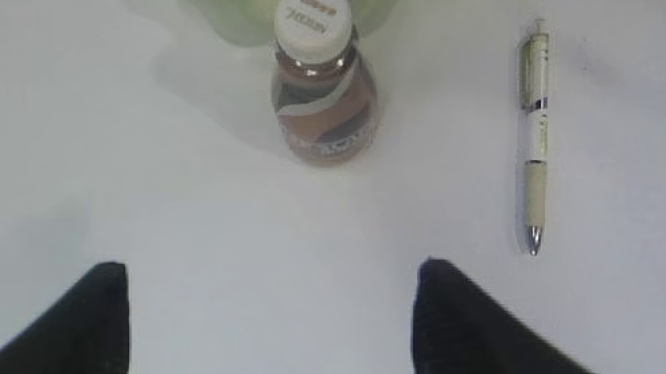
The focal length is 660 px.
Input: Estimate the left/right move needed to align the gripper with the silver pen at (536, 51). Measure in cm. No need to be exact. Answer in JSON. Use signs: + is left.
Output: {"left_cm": -17}
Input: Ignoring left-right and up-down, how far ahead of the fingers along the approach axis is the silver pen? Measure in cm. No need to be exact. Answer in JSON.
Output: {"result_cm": 30}
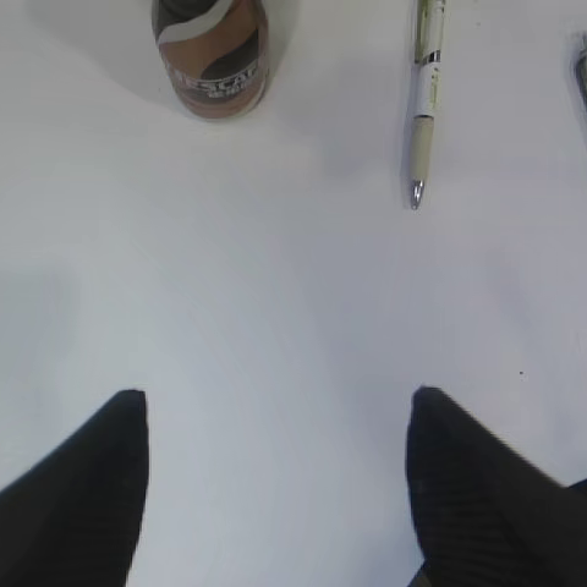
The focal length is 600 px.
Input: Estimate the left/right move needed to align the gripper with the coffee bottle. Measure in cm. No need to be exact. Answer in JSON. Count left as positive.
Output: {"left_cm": 3}
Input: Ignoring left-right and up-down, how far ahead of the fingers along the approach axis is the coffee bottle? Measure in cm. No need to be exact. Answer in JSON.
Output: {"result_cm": 19}
